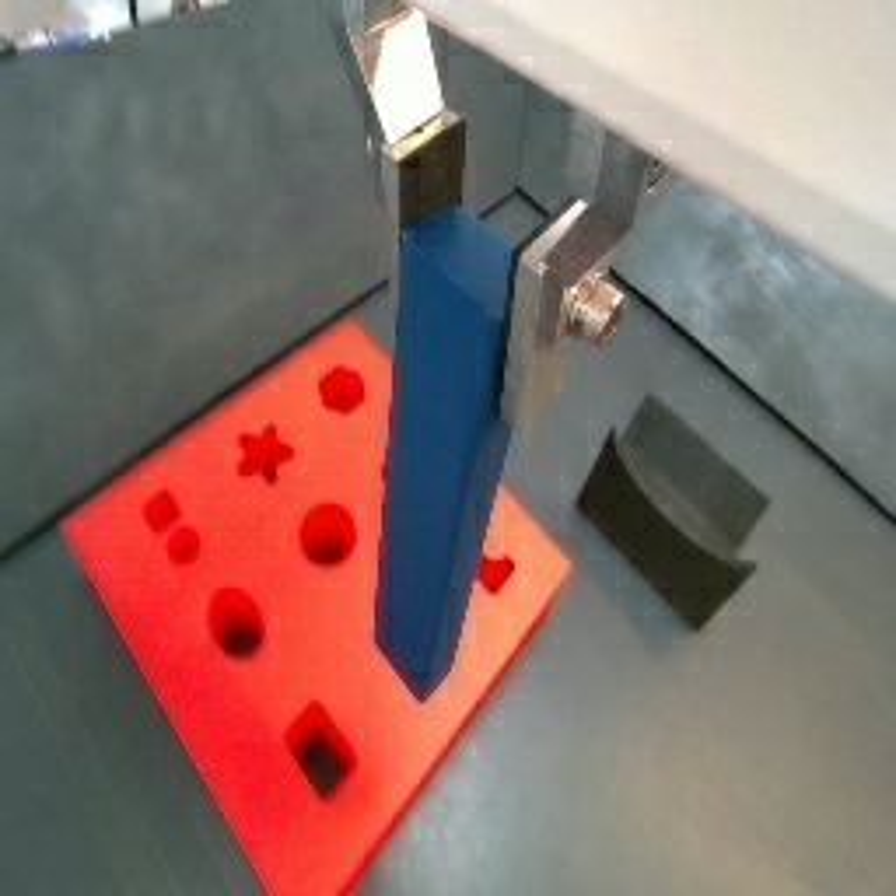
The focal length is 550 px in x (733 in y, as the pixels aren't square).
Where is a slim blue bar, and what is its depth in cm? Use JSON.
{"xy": [449, 439], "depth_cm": 15.1}
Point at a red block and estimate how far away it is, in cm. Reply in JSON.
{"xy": [250, 621], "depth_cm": 34.6}
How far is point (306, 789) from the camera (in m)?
0.284
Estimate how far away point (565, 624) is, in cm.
40.6
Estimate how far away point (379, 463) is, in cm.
38.5
